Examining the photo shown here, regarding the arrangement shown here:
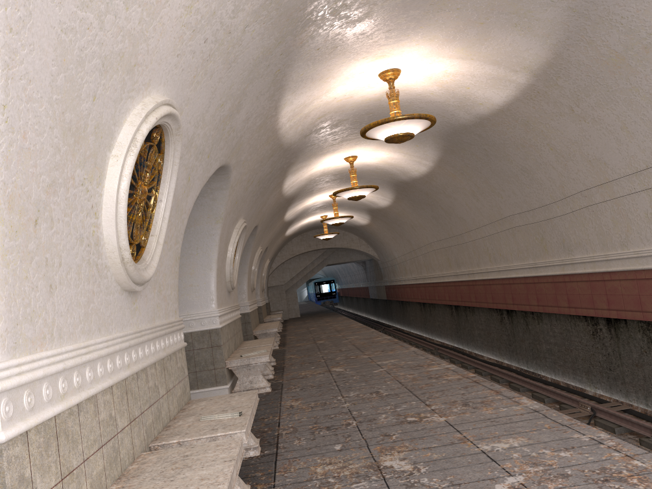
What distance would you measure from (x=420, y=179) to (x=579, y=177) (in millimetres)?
5470

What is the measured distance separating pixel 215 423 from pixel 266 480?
0.63m

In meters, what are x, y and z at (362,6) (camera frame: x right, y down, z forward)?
(0.35, -2.26, 5.49)

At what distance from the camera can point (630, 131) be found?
6738mm

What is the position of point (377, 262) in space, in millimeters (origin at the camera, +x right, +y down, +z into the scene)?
(2594, 925, 28774)

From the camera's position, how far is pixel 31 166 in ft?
7.18

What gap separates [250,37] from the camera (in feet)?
14.8

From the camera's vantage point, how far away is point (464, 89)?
814 centimetres

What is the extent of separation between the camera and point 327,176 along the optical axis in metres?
14.1

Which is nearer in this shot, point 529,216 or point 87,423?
point 87,423

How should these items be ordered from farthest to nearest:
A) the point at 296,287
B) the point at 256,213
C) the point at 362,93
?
1. the point at 296,287
2. the point at 256,213
3. the point at 362,93

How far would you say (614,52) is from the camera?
594cm

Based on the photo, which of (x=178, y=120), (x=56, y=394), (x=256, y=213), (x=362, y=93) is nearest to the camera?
(x=56, y=394)

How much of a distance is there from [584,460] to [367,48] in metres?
4.83

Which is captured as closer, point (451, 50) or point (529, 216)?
point (451, 50)

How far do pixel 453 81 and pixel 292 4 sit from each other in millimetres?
3888

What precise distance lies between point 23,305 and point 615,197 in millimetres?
7490

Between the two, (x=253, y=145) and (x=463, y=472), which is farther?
(x=253, y=145)

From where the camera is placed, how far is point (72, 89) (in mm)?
2414

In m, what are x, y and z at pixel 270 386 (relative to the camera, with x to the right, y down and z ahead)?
(-0.81, 2.07, 8.41)

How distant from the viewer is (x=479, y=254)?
44.4 ft

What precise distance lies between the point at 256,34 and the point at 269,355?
4.89m

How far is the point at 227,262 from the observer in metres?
9.01
